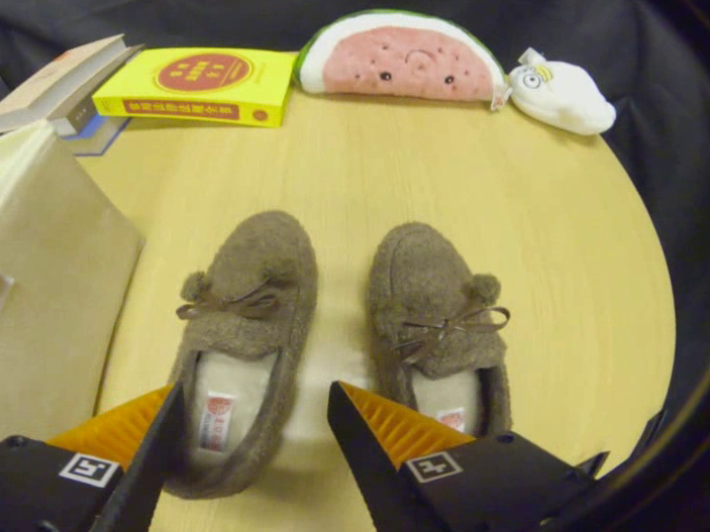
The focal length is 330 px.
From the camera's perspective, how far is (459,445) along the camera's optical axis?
0.292 feet

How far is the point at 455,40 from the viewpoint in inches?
12.97

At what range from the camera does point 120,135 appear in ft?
1.107

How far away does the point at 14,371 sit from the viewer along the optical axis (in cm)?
9.3

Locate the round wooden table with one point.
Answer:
[549,207]

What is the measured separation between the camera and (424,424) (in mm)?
108

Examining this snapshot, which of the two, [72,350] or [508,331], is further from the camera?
[508,331]

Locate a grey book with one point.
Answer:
(55,86)

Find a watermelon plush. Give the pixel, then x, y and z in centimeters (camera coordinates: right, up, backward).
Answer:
[403,58], at (8.7, 30.3, -34.1)

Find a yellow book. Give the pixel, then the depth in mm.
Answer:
(196, 84), 319 mm

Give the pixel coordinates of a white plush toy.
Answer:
(562, 98)

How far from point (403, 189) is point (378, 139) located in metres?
0.095

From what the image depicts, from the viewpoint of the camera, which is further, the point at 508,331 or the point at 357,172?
the point at 357,172

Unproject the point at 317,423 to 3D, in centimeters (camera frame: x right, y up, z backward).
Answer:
(-1.8, -12.7, -20.4)

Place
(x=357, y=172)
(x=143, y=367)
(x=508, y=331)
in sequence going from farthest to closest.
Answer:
(x=357, y=172) → (x=508, y=331) → (x=143, y=367)

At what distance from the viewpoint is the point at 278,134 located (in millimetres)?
358

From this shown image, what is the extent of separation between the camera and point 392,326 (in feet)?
0.656

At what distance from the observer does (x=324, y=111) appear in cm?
39.3

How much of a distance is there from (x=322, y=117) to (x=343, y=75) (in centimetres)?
7.6

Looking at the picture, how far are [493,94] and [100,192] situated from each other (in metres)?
0.523

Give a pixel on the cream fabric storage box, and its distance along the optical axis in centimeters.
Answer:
[14,298], 10.0 centimeters

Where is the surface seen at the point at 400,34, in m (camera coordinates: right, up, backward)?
(0.089, 0.337, -0.320)

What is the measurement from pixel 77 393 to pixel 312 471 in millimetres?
183
